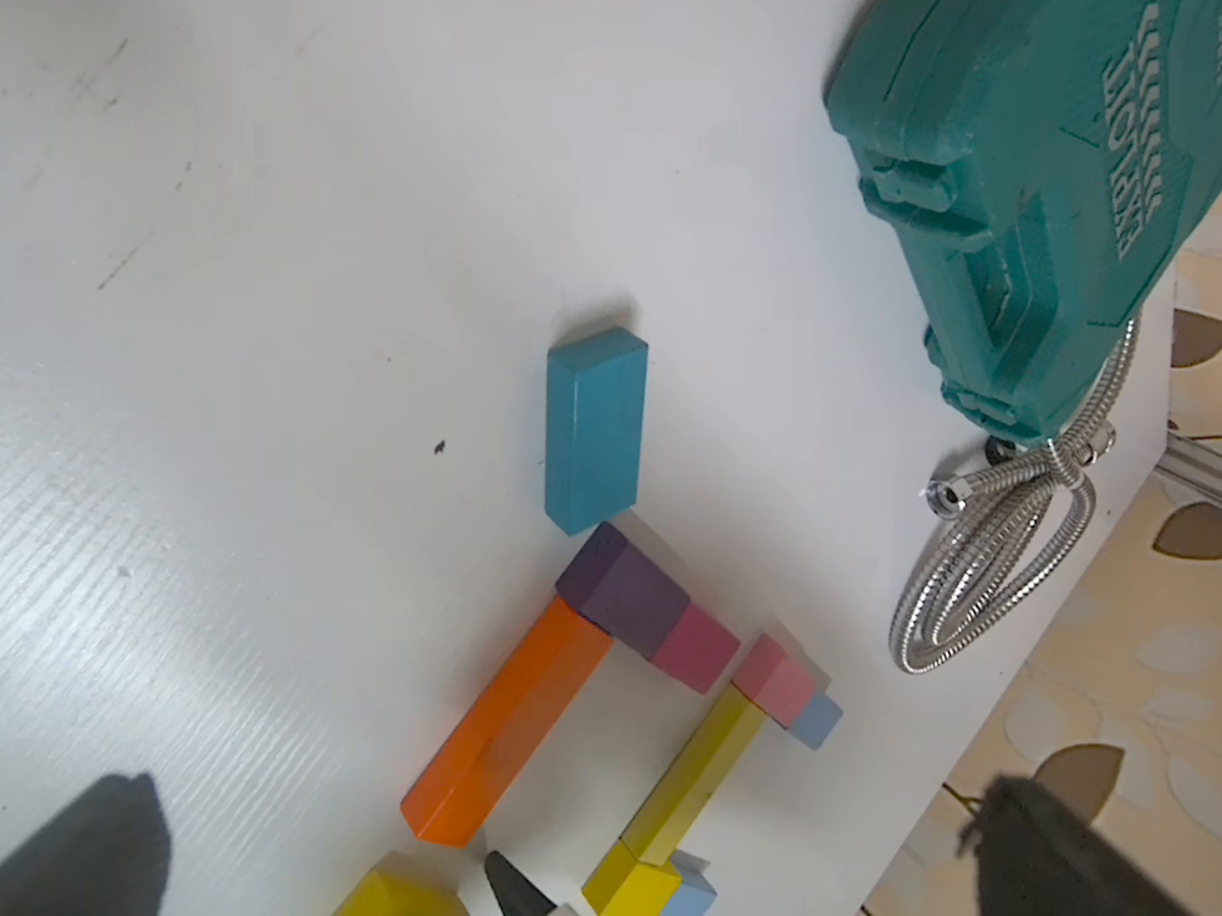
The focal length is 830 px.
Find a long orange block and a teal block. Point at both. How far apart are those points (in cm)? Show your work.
Long orange block: at (493, 742), depth ≈ 29.1 cm
Teal block: at (592, 369), depth ≈ 24.9 cm
Difference across the image ≈ 12.8 cm
Depth difference = 29.1 - 24.9 = 4.2 cm
Total distance = sqrt(difference across the image^2 + depth difference^2) = sqrt(12.8^2 + 4.2^2) = 13.5 cm
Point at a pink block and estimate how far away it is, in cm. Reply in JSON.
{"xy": [701, 644], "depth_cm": 35.2}
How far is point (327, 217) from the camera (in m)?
0.193
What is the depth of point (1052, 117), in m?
0.280
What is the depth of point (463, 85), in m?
0.202
